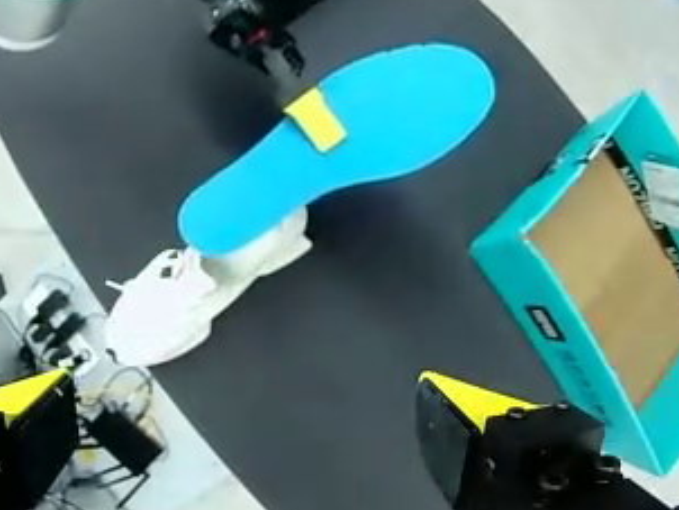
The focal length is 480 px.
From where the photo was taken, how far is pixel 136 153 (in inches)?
22.73

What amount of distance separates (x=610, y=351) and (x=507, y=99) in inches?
15.65

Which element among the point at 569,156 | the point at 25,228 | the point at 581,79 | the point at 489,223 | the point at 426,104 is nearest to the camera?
the point at 426,104

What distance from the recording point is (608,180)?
64.0 centimetres

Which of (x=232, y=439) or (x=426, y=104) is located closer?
(x=426, y=104)

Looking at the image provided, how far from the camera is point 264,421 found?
569mm

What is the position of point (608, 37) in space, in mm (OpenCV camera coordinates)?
(1137, -826, 1564)

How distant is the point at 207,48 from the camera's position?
0.599 m

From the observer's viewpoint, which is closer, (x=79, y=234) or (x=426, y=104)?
(x=426, y=104)

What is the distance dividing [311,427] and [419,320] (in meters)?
0.191

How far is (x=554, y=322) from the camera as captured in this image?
51.2cm

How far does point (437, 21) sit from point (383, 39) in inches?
3.74

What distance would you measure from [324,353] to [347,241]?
142mm

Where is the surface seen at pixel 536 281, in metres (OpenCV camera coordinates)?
(0.217, 0.032, 0.492)

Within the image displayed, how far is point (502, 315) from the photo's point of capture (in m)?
0.612

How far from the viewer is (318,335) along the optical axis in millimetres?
585

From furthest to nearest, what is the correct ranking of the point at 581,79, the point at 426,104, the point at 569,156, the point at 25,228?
the point at 581,79
the point at 25,228
the point at 569,156
the point at 426,104

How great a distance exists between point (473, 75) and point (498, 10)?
4.932ft

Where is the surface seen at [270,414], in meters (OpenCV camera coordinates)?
(-0.080, 0.201, 0.572)

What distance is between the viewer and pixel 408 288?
601 mm

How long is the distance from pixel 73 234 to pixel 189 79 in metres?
0.266

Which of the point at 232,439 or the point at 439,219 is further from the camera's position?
the point at 439,219

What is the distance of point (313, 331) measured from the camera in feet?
1.920
